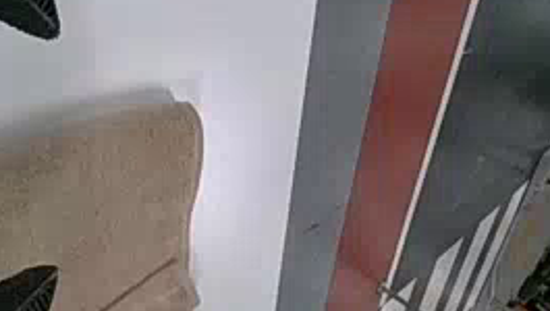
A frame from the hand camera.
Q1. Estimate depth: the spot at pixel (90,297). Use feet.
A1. 1.1 feet

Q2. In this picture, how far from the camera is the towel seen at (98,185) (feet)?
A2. 1.0 feet

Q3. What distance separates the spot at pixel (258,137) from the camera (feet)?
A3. 1.5 feet

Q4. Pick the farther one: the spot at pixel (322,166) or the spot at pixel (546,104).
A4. The spot at pixel (546,104)

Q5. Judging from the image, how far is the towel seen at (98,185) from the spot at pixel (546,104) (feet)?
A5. 18.0 feet

